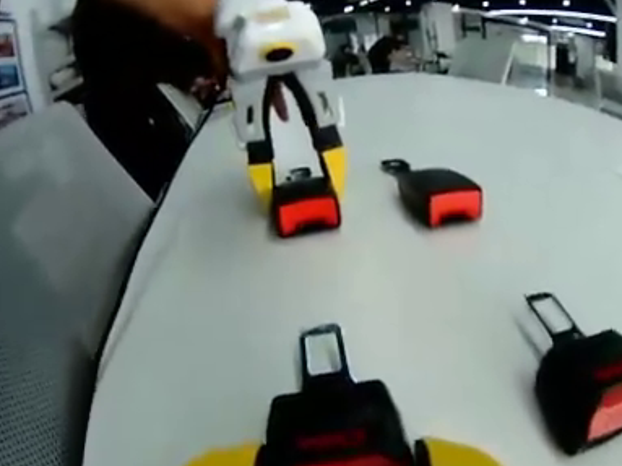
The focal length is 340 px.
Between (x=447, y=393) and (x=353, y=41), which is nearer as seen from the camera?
(x=447, y=393)

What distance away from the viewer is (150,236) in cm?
32.7

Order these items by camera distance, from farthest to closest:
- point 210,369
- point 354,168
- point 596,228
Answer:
point 354,168 > point 596,228 > point 210,369

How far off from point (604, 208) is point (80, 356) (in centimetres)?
45.4

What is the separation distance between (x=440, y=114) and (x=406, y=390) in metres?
0.606

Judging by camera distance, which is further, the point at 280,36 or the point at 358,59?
the point at 358,59

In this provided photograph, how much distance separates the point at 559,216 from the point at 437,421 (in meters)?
0.222

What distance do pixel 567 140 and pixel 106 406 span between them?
666mm

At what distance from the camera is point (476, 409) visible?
11.7 cm

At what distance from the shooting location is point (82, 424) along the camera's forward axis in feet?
0.467

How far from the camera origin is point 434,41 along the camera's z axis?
197.63 inches

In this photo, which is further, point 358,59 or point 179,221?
point 358,59

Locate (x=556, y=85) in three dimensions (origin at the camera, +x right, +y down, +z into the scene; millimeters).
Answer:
(3803, -2607, 4099)

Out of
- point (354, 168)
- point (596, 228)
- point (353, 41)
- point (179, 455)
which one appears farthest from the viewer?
point (353, 41)

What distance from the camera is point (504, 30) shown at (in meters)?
4.414

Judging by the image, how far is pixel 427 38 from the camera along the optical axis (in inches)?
198.37

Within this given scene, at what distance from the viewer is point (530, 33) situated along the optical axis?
13.588ft

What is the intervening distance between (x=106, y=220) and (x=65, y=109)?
0.167 metres

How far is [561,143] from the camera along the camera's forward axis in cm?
42.4

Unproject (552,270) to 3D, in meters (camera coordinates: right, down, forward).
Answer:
(0.157, 0.018, 0.183)

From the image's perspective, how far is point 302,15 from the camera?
225 mm

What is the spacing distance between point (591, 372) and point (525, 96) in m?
1.056

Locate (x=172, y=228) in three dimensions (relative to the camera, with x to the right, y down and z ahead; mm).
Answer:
(-140, -9, 330)
